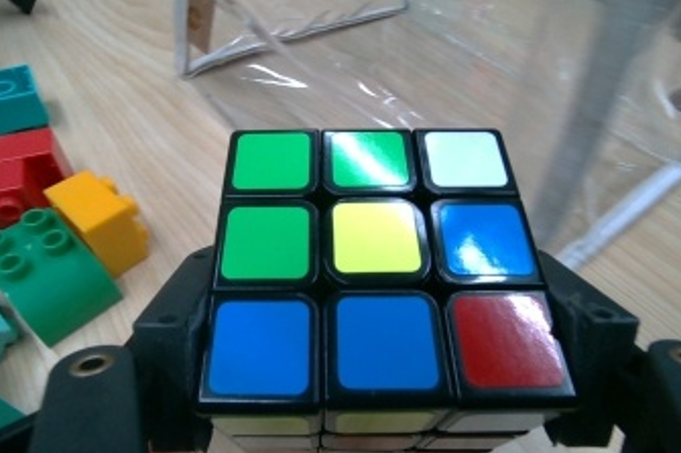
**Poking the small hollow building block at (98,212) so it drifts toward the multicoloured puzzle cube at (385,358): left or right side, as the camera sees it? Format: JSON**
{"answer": "left"}

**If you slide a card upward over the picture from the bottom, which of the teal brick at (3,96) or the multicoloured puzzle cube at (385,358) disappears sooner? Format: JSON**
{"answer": "the multicoloured puzzle cube"}

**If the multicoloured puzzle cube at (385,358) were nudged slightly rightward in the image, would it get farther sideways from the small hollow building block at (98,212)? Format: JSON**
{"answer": "yes"}

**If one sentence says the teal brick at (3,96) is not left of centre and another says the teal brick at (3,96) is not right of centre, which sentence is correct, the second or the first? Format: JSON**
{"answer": "the second"}

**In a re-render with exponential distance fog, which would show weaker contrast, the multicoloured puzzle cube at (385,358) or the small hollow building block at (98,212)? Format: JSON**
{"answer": "the small hollow building block"}

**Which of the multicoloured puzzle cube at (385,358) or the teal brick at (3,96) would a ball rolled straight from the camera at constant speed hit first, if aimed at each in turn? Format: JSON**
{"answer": "the multicoloured puzzle cube"}

